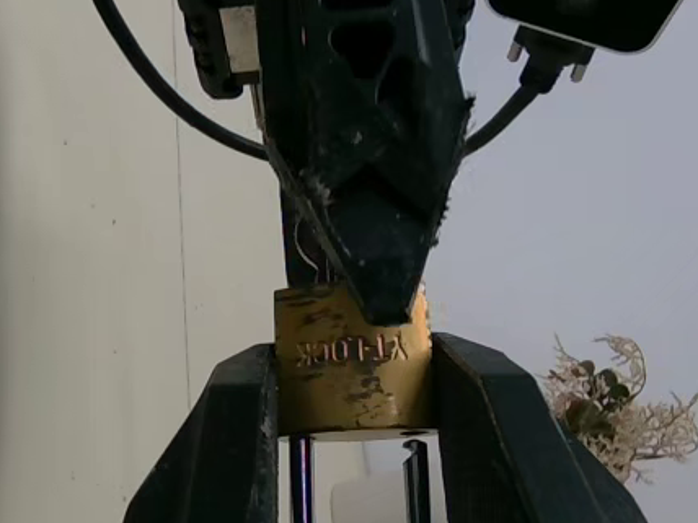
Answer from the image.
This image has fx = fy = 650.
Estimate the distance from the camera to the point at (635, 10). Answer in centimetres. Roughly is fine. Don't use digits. Fifteen centimetres
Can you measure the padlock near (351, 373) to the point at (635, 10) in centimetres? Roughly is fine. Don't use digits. Eleven centimetres
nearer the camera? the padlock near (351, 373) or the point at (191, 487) The point at (191, 487)
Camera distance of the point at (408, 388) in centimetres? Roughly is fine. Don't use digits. Nine centimetres
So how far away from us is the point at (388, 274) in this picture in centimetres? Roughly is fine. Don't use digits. Nine centimetres
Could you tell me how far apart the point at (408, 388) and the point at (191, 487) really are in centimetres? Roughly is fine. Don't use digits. Four centimetres
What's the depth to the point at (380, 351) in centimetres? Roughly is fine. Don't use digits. Nine centimetres
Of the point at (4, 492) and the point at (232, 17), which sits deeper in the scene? The point at (4, 492)
